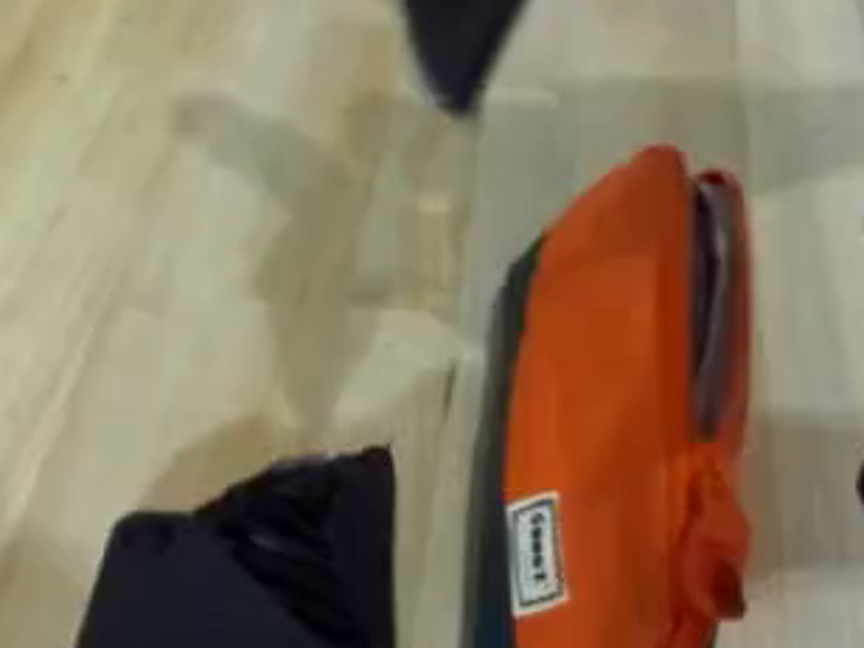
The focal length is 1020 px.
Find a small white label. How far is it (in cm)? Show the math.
Location: (540, 587)
Edge pixels: (533, 499), (541, 611)
Span in pixels = sqrt((541 - 533)^2 + (611 - 499)^2) = 112 px
Physical span ≈ 3.6 cm
Distance from the camera = focal length * physical span / span in pixels = 1020 * 3.6 / 112 = 32.8 cm
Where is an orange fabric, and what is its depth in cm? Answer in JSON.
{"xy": [610, 447], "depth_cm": 30.3}
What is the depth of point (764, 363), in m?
0.443
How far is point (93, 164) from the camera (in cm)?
43.6
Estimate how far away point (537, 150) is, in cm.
49.2
